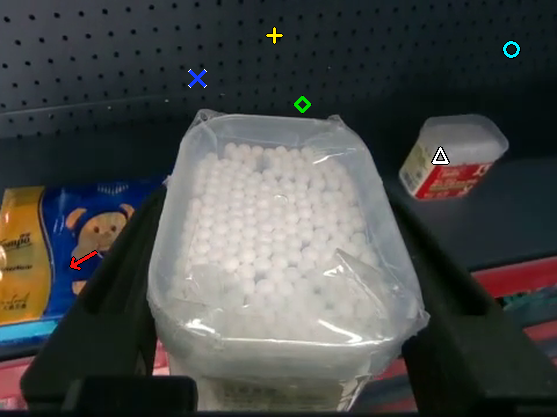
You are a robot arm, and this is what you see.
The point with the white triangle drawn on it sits 43.3 cm from the camera.
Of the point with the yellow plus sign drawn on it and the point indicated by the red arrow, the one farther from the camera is the point with the yellow plus sign drawn on it.
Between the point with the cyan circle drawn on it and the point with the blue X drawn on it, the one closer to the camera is the point with the blue X drawn on it.
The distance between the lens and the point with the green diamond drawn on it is 57.2 cm.
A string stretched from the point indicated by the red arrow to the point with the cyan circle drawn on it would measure 65.8 cm.
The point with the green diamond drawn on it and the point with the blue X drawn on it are 16.1 cm apart.
